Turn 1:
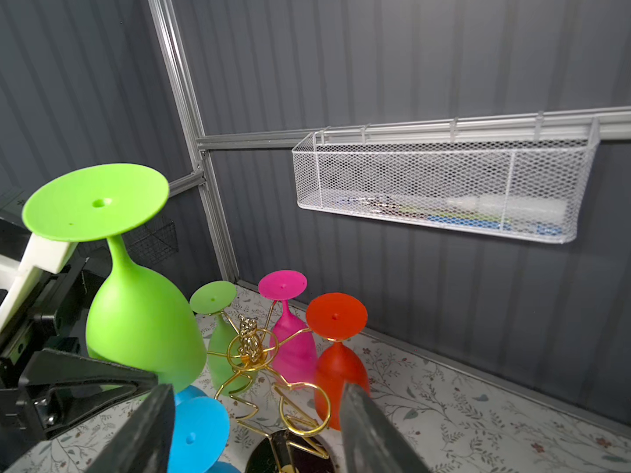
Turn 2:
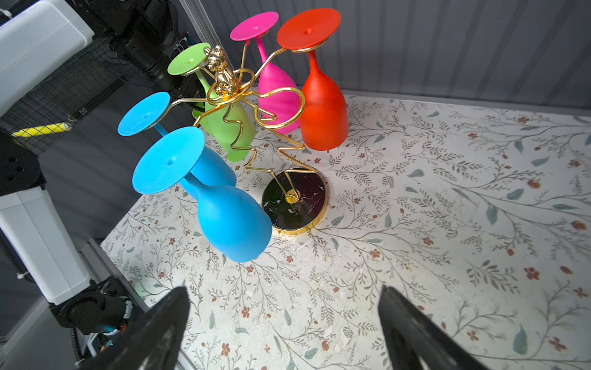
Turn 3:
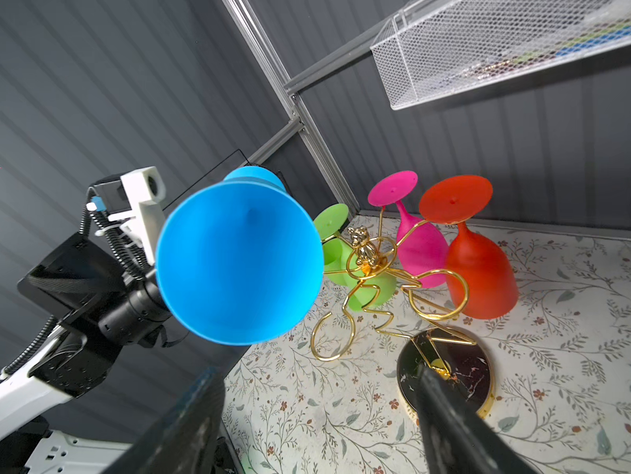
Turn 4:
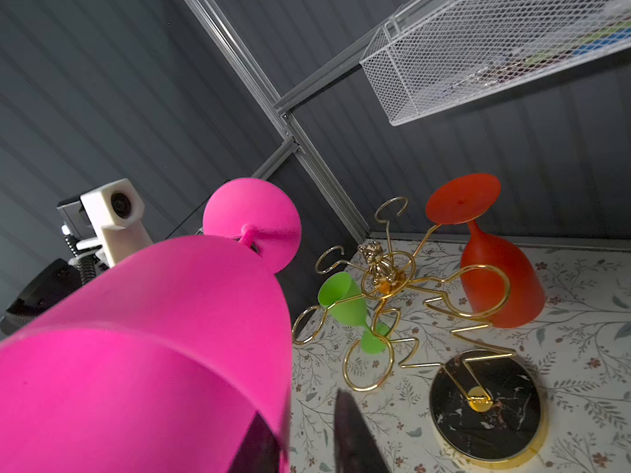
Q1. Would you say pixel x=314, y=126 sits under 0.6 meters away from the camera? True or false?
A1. False

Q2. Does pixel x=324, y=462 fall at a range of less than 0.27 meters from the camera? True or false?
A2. False

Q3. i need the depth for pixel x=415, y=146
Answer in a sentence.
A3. The estimated depth of pixel x=415, y=146 from the camera is 0.666 meters.

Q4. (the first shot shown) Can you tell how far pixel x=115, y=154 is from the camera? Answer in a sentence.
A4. In camera coordinates, pixel x=115, y=154 has a depth of 0.656 meters.

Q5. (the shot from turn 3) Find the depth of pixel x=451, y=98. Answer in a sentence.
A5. Looking through the camera, pixel x=451, y=98 is about 0.523 meters away.

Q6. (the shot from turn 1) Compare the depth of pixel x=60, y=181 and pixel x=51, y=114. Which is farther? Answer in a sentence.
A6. When pixel x=60, y=181 and pixel x=51, y=114 are compared by camera distance, the farther is pixel x=51, y=114.

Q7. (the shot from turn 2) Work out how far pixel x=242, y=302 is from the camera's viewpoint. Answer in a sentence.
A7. From the lens, pixel x=242, y=302 is about 0.407 meters away.

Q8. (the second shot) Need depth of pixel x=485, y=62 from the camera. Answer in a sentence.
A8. Relative to the camera, pixel x=485, y=62 sits at a depth of 0.437 meters.

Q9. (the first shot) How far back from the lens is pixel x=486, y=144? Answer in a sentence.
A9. Measured from the camera, pixel x=486, y=144 is 0.485 meters away.

